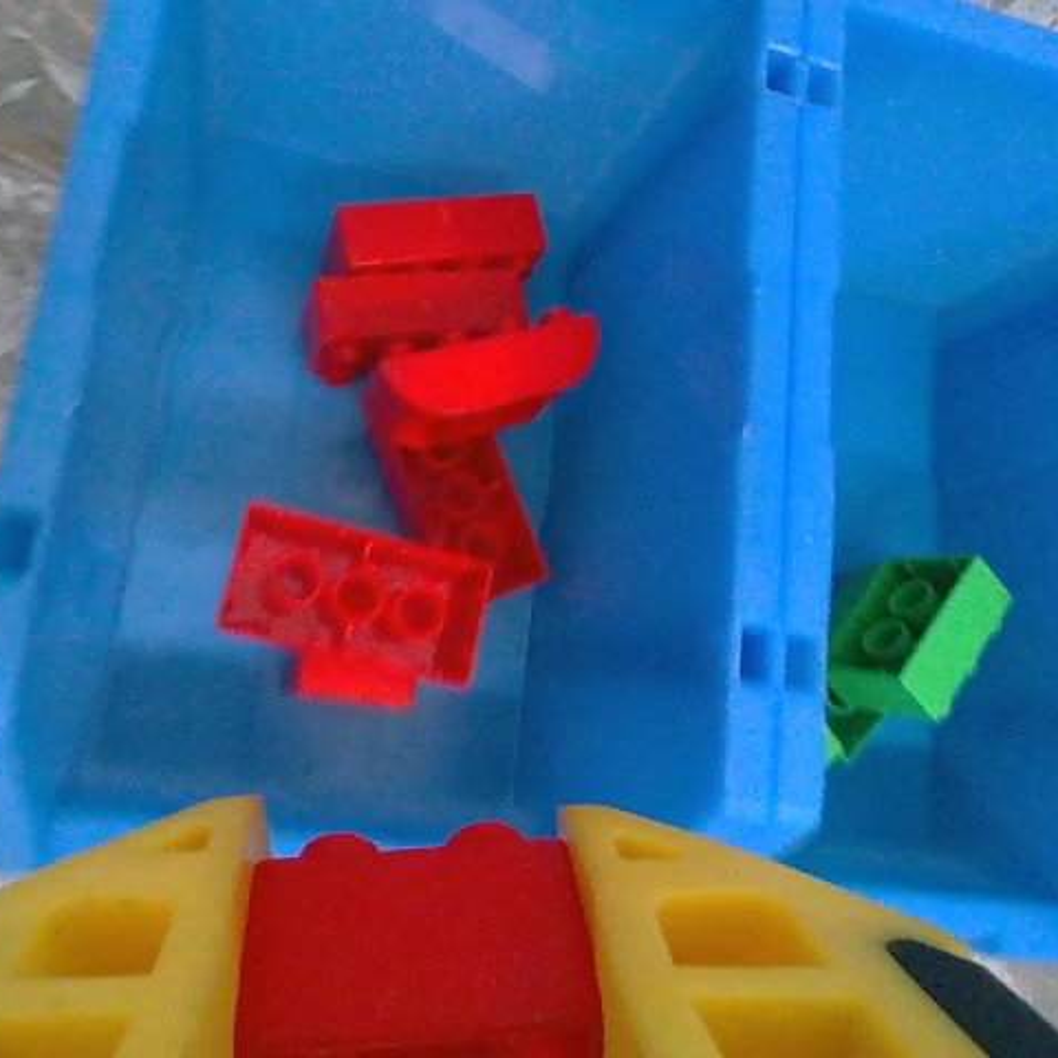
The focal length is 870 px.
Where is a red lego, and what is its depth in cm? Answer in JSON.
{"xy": [422, 959], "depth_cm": 6.8}
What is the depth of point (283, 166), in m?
0.284
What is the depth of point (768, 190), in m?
0.193
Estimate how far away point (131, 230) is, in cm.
18.1
